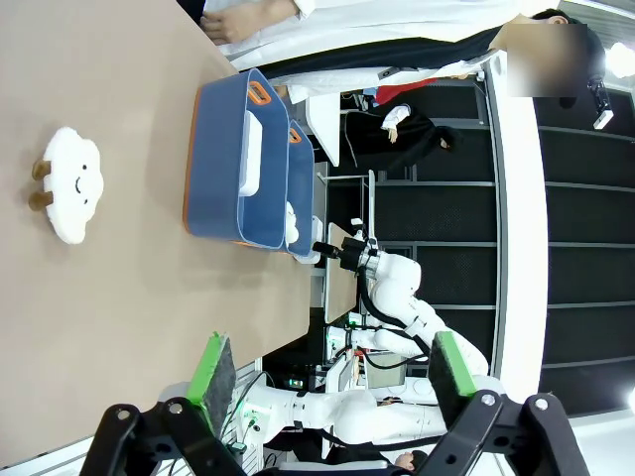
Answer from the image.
How distant is pixel [182, 317] from pixel [83, 257]? Report lengths in centimetres. 21
distance camera pixel [512, 183]
Report lengths in centimetres. 360
What distance is there between pixel [512, 183] and pixel [6, 209]? Report lengths in centimetres. 423
how far away is pixel [500, 352] from the camera in this shot
Report lengths in centimetres. 354
what depth is pixel [83, 257] at
Report lengths in centimetres. 32
Tell me the distance from the viewpoint to pixel [581, 107]. Report lengths in centimetres. 341
